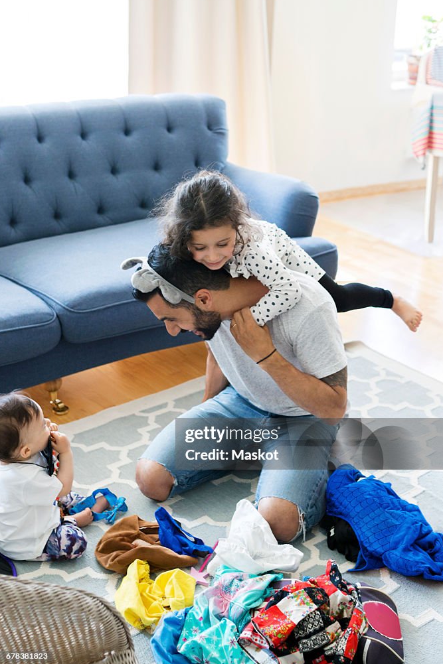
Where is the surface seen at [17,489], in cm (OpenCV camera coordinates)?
(-49, 38, 180)

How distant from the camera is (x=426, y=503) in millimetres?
2086

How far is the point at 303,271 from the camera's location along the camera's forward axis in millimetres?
2113

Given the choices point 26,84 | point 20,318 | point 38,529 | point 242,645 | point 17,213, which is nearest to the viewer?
point 242,645

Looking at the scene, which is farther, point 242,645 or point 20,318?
point 20,318

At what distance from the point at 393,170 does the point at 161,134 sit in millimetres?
2651

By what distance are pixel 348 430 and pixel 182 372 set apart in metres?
0.72

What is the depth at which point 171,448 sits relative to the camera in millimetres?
2116

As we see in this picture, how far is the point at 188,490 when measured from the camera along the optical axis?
85.2 inches

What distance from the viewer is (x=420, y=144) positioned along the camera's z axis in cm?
407

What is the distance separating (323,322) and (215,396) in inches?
21.1

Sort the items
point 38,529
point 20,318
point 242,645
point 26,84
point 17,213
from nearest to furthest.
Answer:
point 242,645, point 38,529, point 20,318, point 17,213, point 26,84

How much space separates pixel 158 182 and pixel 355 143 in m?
2.38

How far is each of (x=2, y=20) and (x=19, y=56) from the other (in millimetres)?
165

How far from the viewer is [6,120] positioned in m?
2.76

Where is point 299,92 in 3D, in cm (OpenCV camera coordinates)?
(48, -149, 466)

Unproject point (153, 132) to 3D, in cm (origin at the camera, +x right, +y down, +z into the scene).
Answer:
(-28, -81, 304)

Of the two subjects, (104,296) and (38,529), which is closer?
(38,529)

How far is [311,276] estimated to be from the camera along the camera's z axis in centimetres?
208

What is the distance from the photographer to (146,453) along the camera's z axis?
2146 mm

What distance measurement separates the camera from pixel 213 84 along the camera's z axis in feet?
13.6

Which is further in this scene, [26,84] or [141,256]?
[26,84]

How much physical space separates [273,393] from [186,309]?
0.42 m
